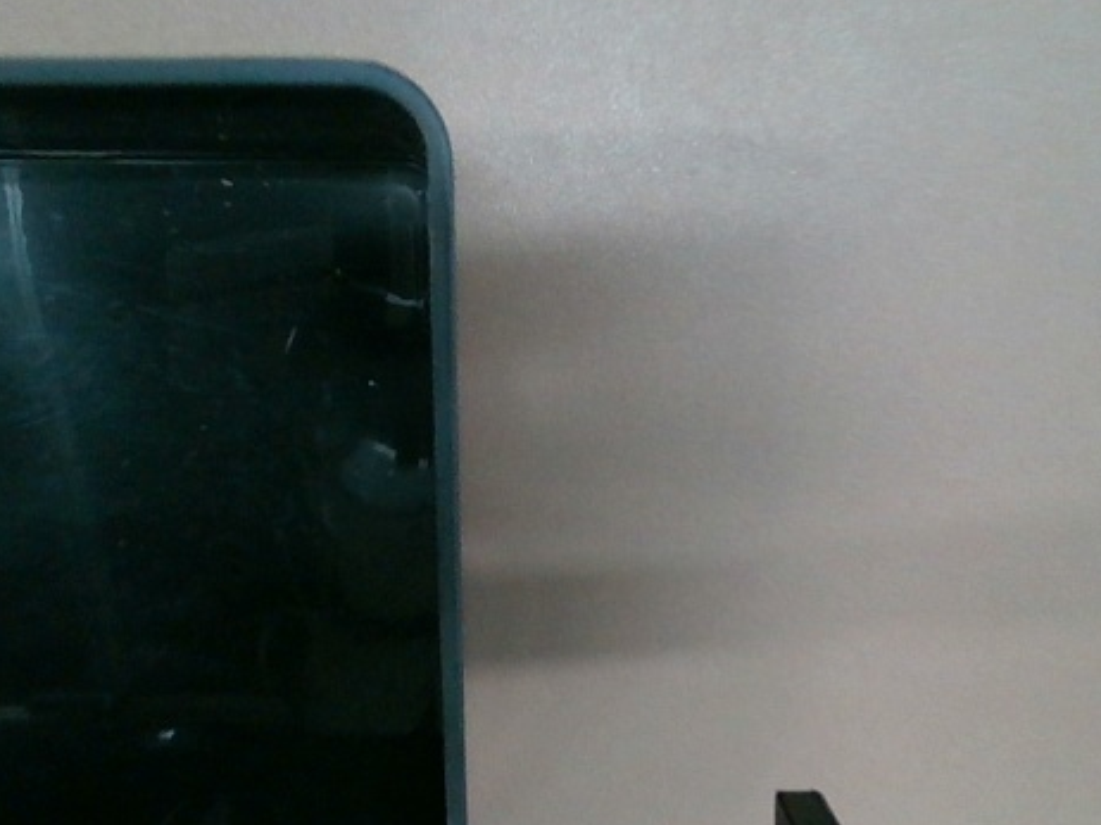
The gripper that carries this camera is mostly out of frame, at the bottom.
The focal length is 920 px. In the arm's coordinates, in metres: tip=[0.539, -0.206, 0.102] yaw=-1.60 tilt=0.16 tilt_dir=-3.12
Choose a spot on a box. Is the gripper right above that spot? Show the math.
Box: pixel (127, 498)
Spot straight below the gripper: (519, 582)
Gap right in the image ≈ -0.109 m
Gap up in the image ≈ 0.027 m
Image right, in the arm's axes = (cos(yaw), sin(yaw)) = (cos(-1.60), sin(-1.60)) = (-0.029, -1.000)
Image up, in the arm's axes = (-sin(yaw), cos(yaw)) = (1.000, -0.029)
Move = gap right * image right + gap up * image up = -0.109 * (-0.029, -1.000) + 0.027 * (1.000, -0.029) = (0.030, 0.108) m
Goal = tip + move = (0.539, -0.206) + (0.030, 0.108) = (0.569, -0.098) m
Distance to move = sqrt(0.030^2 + 0.108^2) = 0.112 m
Lined up (within 0.02 m)? 0.112 >= 0.02, so no
